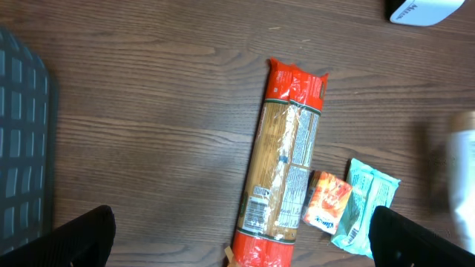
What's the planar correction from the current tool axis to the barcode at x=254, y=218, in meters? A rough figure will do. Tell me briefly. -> It's 0.02 m right and 0.17 m down.
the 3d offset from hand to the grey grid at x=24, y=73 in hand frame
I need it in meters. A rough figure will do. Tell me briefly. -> You'd move 0.23 m left, 0.02 m up and 0.18 m forward.
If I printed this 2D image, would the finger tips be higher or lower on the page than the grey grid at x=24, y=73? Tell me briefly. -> The finger tips are lower in the 2D image.
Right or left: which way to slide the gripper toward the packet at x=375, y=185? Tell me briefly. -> Right, as far as I can tell.
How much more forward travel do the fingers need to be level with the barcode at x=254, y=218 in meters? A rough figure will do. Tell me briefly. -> 0.16 m along the approach axis.
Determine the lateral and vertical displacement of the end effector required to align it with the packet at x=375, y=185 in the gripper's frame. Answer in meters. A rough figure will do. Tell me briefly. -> Move 0.20 m right and 0.15 m down.
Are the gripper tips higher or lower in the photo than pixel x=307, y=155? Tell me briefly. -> In the photo, the gripper tips appear lower than pixel x=307, y=155.
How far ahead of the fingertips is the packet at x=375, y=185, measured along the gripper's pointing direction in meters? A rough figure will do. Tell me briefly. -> 0.21 m forward.
